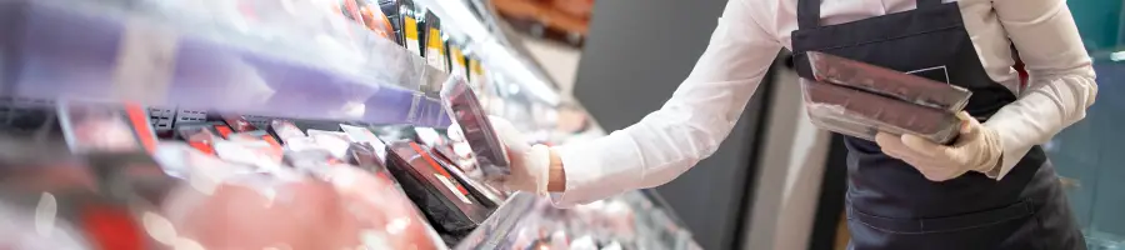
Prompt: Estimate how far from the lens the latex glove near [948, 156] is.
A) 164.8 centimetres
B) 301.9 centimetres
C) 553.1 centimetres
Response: A

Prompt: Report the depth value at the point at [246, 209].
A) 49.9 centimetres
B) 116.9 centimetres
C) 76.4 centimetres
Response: B

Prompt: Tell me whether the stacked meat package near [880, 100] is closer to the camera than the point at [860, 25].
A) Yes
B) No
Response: A

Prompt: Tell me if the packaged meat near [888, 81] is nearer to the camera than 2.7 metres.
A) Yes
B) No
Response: A

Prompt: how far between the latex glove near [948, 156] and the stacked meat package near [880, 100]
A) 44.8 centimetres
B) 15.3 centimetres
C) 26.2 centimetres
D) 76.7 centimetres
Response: B

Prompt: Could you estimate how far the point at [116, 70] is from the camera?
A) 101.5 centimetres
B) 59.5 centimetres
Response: A

